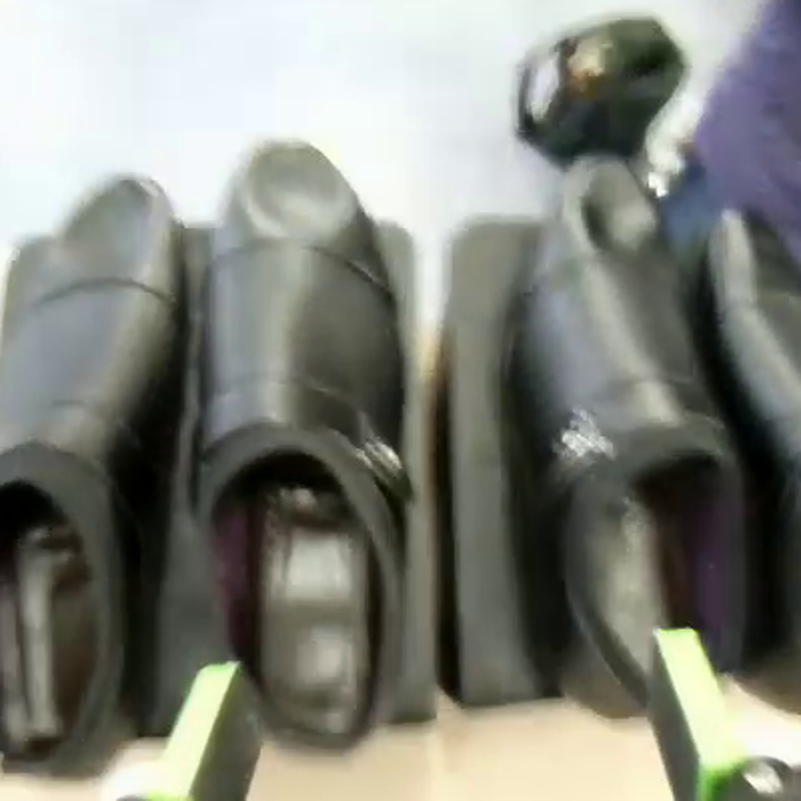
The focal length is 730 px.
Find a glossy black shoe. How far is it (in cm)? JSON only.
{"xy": [301, 481], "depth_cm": 27.2}
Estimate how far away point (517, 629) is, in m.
0.343
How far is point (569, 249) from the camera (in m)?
0.327
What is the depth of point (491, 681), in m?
0.340
